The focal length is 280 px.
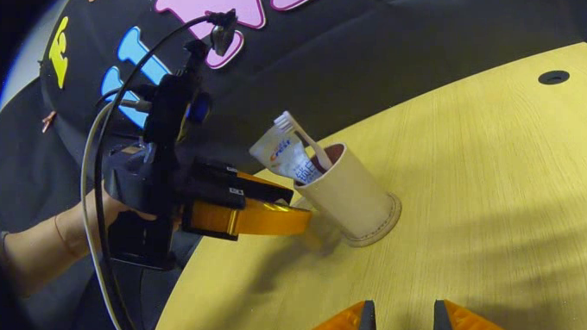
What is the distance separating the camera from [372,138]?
506mm

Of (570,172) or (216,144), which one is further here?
(216,144)

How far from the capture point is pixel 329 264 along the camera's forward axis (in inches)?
12.46

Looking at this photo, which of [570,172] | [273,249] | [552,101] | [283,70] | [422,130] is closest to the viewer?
[570,172]

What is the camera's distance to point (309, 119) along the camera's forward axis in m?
0.641

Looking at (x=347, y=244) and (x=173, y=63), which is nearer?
(x=347, y=244)

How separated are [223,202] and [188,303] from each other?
1.575ft

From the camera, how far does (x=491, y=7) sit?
0.311 m

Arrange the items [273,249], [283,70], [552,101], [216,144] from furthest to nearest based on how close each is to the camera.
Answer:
1. [216,144]
2. [283,70]
3. [273,249]
4. [552,101]

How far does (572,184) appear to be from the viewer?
5.75 inches

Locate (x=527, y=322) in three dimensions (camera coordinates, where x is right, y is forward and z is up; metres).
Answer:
(0.144, 0.105, -0.123)

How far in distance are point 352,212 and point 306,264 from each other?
11.9 cm

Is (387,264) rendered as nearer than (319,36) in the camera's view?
Yes

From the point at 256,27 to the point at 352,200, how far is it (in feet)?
1.415

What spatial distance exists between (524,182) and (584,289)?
13.9cm

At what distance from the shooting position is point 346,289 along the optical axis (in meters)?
0.263

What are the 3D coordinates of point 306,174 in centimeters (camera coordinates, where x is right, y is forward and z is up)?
(1.3, 29.9, -1.2)

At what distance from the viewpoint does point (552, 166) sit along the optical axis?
177 millimetres

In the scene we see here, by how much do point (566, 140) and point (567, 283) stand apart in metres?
0.181

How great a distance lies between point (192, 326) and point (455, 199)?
0.567 metres

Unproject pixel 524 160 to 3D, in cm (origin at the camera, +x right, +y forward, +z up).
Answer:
(23.3, 21.1, 1.0)

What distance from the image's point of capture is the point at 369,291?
239mm

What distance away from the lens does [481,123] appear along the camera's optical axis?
0.310 m
